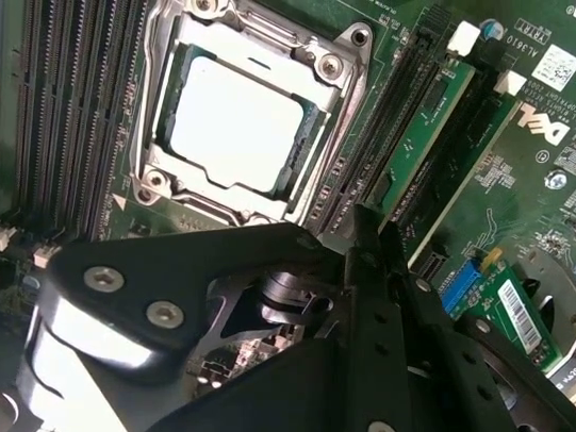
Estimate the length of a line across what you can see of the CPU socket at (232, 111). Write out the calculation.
Real span ~ 7.8 cm
Edges: (142, 97), (347, 130)
Span in pixels = sqrt((347 - 142)**2 + (130 - 97)**2) = 208 px
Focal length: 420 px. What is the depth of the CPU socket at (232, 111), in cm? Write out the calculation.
Depth = focal length * real span / span in pixels = 420 * 7.8 / 208 = 15.8 cm
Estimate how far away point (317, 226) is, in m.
0.182
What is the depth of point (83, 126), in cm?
16.6
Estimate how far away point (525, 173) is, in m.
0.166
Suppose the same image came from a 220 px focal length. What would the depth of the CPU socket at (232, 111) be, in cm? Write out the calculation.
Depth = focal length * real span / span in pixels = 220 * 7.8 / 208 = 8.2 cm
